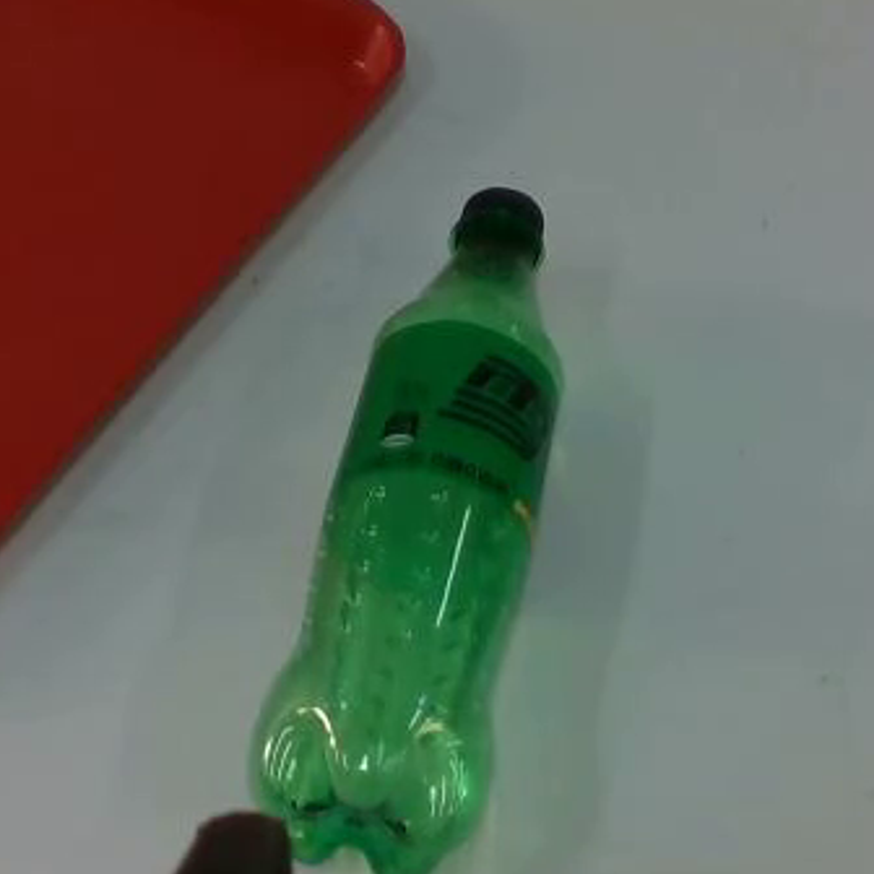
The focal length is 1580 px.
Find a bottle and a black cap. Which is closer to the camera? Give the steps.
Bottle: pixel (373, 734), depth ≈ 40.1 cm
Black cap: pixel (500, 219), depth ≈ 53.1 cm
Compare the depths: 40.1 < 53.1
Answer: bottle
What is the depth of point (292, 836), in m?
0.409
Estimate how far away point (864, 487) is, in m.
0.501
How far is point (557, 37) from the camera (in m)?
0.665
